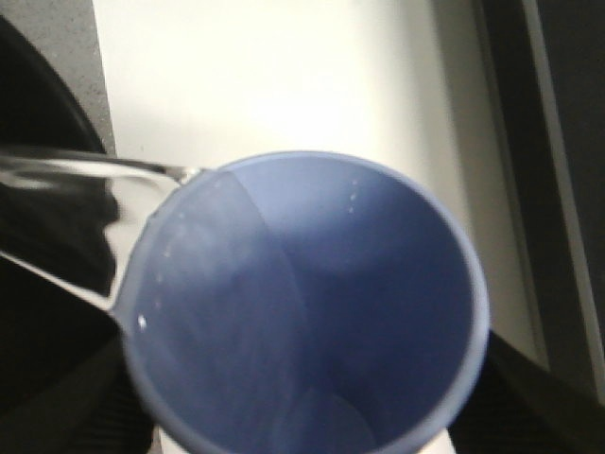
line length the point at x=43, y=406 to the point at x=43, y=189 (centimetres) = 15.0
the point at x=454, y=19 depth (from camera) (centimetres) = 32.3
depth at the point at x=208, y=429 (centimetres) = 11.1
depth of the point at x=43, y=406 (centimetres) = 7.4
range to the point at x=543, y=223 (centimetres) = 25.5
farther from lens, the point at x=302, y=426 or the point at x=43, y=189 = point at x=43, y=189
the point at x=110, y=331 depth from viewpoint (centimetres) = 18.3
